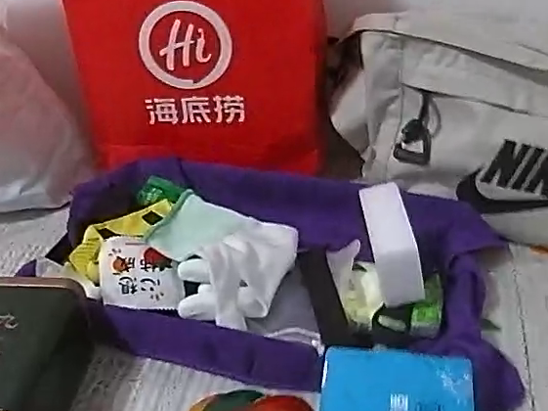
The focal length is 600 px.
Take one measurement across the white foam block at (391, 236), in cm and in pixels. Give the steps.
Actual span ≈ 8.9 cm
Edge pixels: (378, 184), (408, 303)
Apparent span = sqrt((408 - 378)^2 + (303 - 184)^2) = 123 px
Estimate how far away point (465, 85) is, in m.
0.446
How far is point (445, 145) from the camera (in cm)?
47.1
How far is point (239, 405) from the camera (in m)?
0.392
